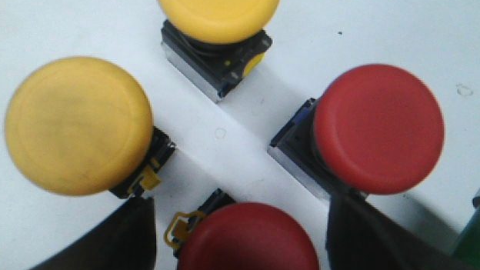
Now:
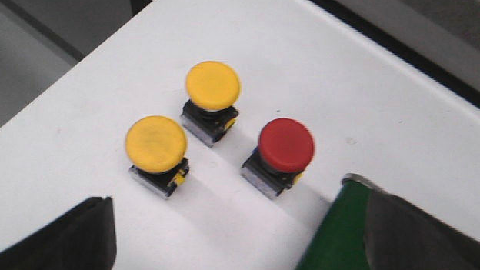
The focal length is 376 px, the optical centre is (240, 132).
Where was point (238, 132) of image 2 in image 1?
[267, 73]
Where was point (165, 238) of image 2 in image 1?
hidden
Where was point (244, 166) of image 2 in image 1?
[275, 145]
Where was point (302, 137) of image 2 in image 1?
[418, 115]
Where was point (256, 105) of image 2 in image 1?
[300, 23]
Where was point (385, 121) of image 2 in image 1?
out of view
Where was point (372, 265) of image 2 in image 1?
on the gripper
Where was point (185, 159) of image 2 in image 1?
[162, 137]
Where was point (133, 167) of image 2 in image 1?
hidden
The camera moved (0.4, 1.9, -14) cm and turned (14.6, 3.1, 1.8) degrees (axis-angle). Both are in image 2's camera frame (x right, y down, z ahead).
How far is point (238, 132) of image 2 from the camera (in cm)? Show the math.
In image 1: (267, 73)
Lens distortion: small
Corrected for the turn = (267, 73) rotated by (-14.6, -3.1, -1.8) degrees = (246, 169)
Disparity in y = 169 - 132 = 37 px
Pixels from centre = 169 - 132 = 37 px
Depth = (focal length · move down - pixels from centre · move ahead) / disparity = (376 · 1.9 - 37 · (-14)) / 37 = (714.4 - (-518)) / 37 = 1232.4 / 37 = 33.3 cm
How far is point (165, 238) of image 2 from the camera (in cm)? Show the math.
In image 1: hidden, so can't triangulate
Depth by eye ≈ 28.2 cm
